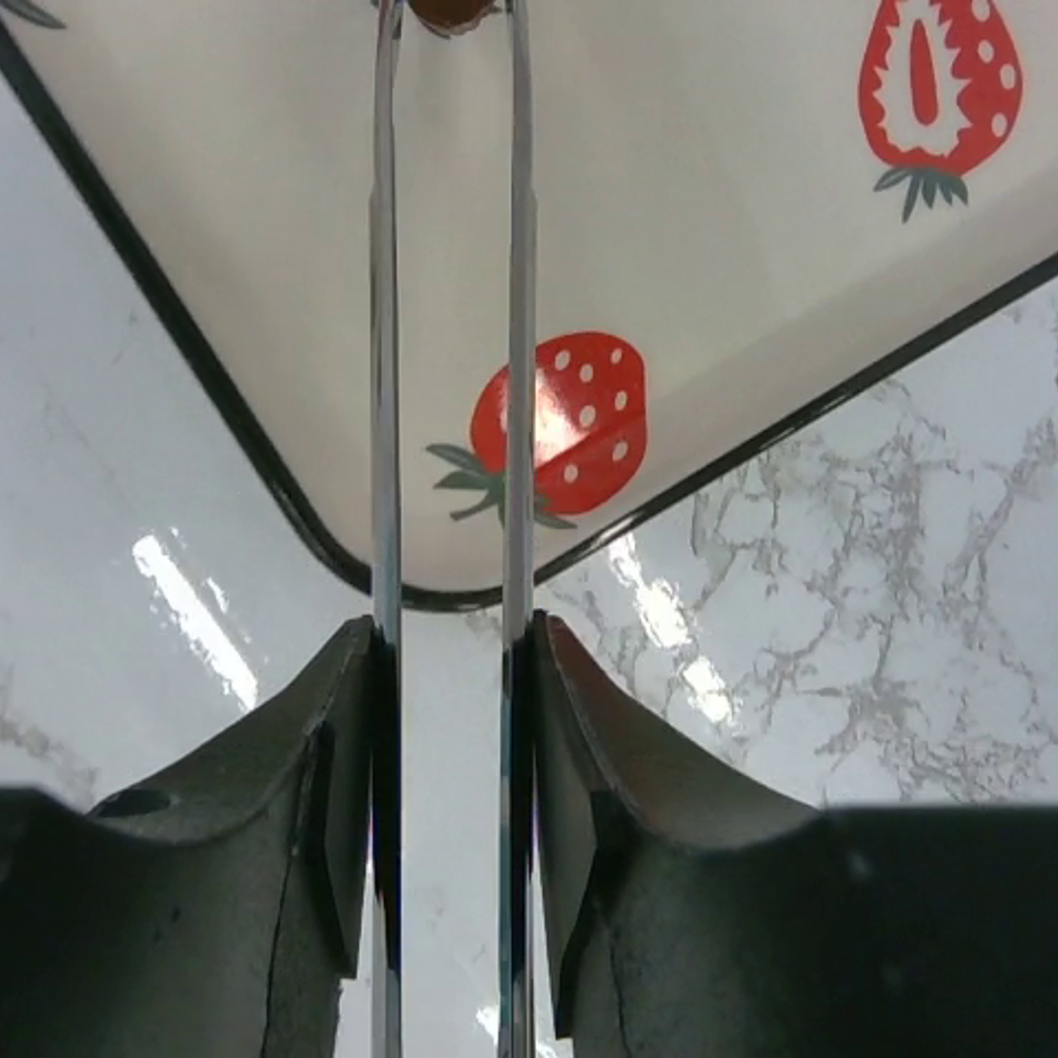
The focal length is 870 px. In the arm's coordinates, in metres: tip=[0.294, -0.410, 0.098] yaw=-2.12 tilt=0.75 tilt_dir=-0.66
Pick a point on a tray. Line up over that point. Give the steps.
Tray: pixel (790, 192)
Going straight down, the gripper lands at: (423, 560)
Offset right in the image ~ 0.099 m
Offset up in the image ~ 0.097 m
Image right, in the arm's axes = (cos(yaw), sin(yaw)) = (cos(-2.12), sin(-2.12)) = (-0.522, -0.853)
Image up, in the arm's axes = (-sin(yaw), cos(yaw)) = (0.853, -0.522)
Move = offset right * image right + offset up * image up = 0.099 * (-0.522, -0.853) + 0.097 * (0.853, -0.522) = (0.031, -0.135) m
Goal = tip + move = (0.294, -0.410) + (0.031, -0.135) = (0.325, -0.545) m
Length of the move = sqrt(0.031**2 + (-0.135)**2) = 0.139 m
Already lined up (within 0.02 m)? 0.139 >= 0.02, so no
